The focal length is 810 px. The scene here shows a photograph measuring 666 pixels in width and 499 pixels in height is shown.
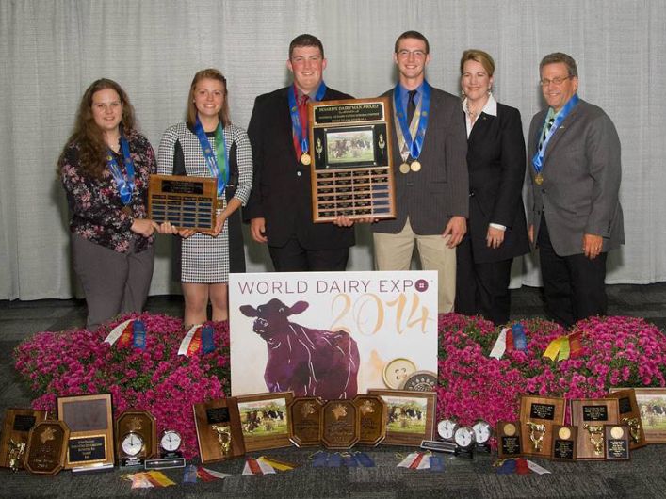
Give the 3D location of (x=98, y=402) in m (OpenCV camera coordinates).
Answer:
(-0.88, 0.57, 3.04)

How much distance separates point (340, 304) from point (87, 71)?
3862 mm

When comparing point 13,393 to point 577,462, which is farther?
point 13,393

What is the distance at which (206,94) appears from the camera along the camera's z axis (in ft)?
12.7

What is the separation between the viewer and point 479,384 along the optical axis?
3.16m

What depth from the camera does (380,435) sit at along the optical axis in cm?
314

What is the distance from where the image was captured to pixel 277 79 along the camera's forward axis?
6.22 meters

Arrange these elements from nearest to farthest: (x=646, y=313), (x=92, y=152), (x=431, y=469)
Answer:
1. (x=431, y=469)
2. (x=92, y=152)
3. (x=646, y=313)

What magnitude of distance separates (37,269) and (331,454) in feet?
13.5

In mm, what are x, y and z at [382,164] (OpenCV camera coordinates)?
(232, -396, 3766)

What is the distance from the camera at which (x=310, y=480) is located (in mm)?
2899

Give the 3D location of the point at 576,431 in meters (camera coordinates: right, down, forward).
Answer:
(0.89, 0.67, 2.98)

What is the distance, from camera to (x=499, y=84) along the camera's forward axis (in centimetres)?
630

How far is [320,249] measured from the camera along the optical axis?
397cm

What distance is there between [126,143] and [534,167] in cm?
203

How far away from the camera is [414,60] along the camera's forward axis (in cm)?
384

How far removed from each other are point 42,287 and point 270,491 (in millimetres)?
4240

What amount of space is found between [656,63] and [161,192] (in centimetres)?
434

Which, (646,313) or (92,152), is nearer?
(92,152)

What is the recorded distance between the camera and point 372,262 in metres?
6.34

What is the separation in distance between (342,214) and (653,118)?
369 cm

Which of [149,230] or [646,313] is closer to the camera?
[149,230]

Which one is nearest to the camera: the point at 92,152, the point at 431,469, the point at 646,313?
the point at 431,469
